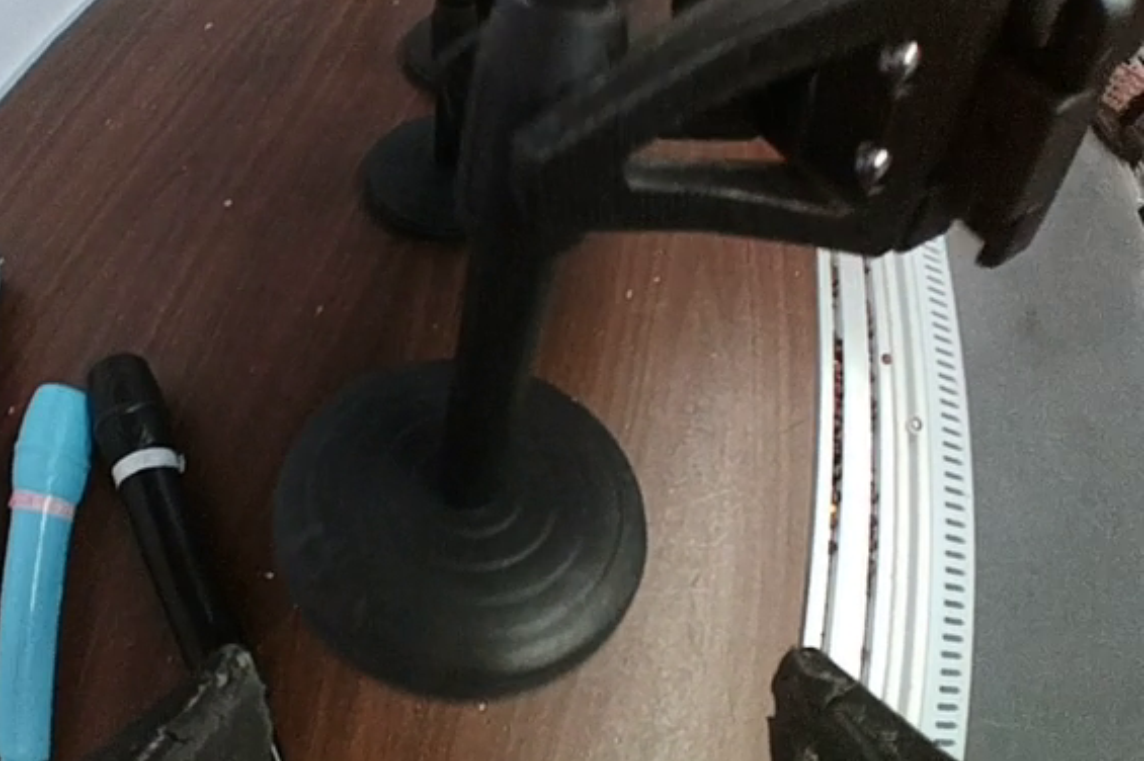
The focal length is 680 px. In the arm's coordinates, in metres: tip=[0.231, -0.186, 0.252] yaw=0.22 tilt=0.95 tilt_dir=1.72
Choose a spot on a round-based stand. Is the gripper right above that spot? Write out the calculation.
Round-based stand: at (458, 604)
Going straight down, the gripper lands at: (492, 696)
Error right in the picture ≈ -0.009 m
Error up in the picture ≈ 0.024 m
Picture right, in the arm's axes = (cos(yaw), sin(yaw)) = (cos(0.22), sin(0.22)) = (0.976, 0.218)
Picture up, in the arm's axes = (-sin(yaw), cos(yaw)) = (-0.218, 0.976)
Move = error right * picture right + error up * picture up = -0.009 * (0.976, 0.218) + 0.024 * (-0.218, 0.976) = (-0.014, 0.021) m
Goal = tip + move = (0.231, -0.186) + (-0.014, 0.021) = (0.217, -0.165) m
Distance to move = sqrt((-0.014)^2 + 0.021^2) = 0.025 m
Lined up (within 0.02 m)? 0.025 >= 0.02, so no
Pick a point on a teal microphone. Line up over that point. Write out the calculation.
Teal microphone: at (53, 450)
Going straight down, the gripper lands at: (492, 696)
Error right in the picture ≈ -0.225 m
Error up in the picture ≈ 0.097 m
Picture right, in the arm's axes = (cos(yaw), sin(yaw)) = (cos(0.22), sin(0.22)) = (0.976, 0.218)
Picture up, in the arm's axes = (-sin(yaw), cos(yaw)) = (-0.218, 0.976)
Move = error right * picture right + error up * picture up = -0.225 * (0.976, 0.218) + 0.097 * (-0.218, 0.976) = (-0.241, 0.046) m
Goal = tip + move = (0.231, -0.186) + (-0.241, 0.046) = (-0.010, -0.140) m
Distance to move = sqrt((-0.241)^2 + 0.046^2) = 0.245 m
Lined up to begin with (within 0.02 m)? 0.245 >= 0.02, so no
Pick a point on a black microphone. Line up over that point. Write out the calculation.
Black microphone: at (138, 450)
Going straight down, the gripper lands at: (492, 696)
Error right in the picture ≈ -0.174 m
Error up in the picture ≈ 0.103 m
Picture right, in the arm's axes = (cos(yaw), sin(yaw)) = (cos(0.22), sin(0.22)) = (0.976, 0.218)
Picture up, in the arm's axes = (-sin(yaw), cos(yaw)) = (-0.218, 0.976)
Move = error right * picture right + error up * picture up = -0.174 * (0.976, 0.218) + 0.103 * (-0.218, 0.976) = (-0.192, 0.063) m
Goal = tip + move = (0.231, -0.186) + (-0.192, 0.063) = (0.039, -0.123) m
Distance to move = sqrt((-0.192)^2 + 0.063^2) = 0.202 m
Lined up to begin with (within 0.02 m)? 0.202 >= 0.02, so no
